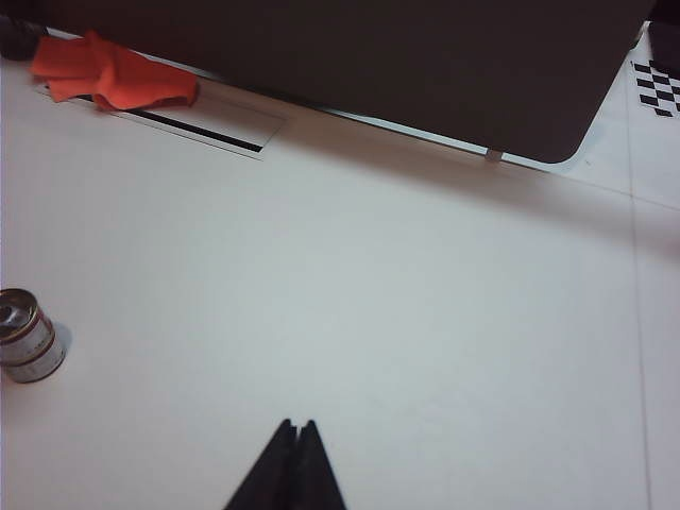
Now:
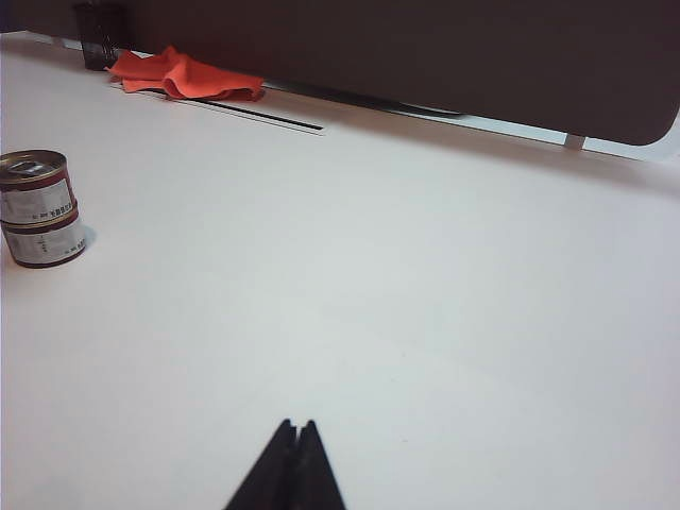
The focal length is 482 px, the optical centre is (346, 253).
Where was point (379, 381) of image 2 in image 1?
hidden
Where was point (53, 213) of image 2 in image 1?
[36, 347]
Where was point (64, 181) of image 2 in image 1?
[39, 320]
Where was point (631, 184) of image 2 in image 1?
[536, 210]
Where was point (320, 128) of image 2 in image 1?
[260, 148]
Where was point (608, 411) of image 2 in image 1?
[477, 483]
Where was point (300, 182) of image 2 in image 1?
[245, 237]
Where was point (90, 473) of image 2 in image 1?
out of view
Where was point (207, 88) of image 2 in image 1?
[140, 94]
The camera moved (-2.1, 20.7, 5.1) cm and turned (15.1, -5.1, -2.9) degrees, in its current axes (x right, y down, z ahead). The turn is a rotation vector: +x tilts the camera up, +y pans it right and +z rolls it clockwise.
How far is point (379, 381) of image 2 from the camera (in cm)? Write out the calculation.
Match in image 1: hidden, so can't triangulate
Estimated depth ≈ 29.3 cm
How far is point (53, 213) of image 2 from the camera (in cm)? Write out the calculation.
Match in image 1: (36, 347)
Lens distortion: small
With the camera's turn undone = (36, 347) rotated by (-15.1, 5.1, 2.9) degrees = (63, 464)
Parallax in y = 464 - 213 = 251 px
Pixels from centre = 464 - 253 = 211 px
Depth = (focal length · move down - pixels from centre · move ahead) / parallax = (482 · 20.7 - 211 · 5.1) / 251 = (9977.4 - 1076.1) / 251 = 8901.3 / 251 = 35.5 cm
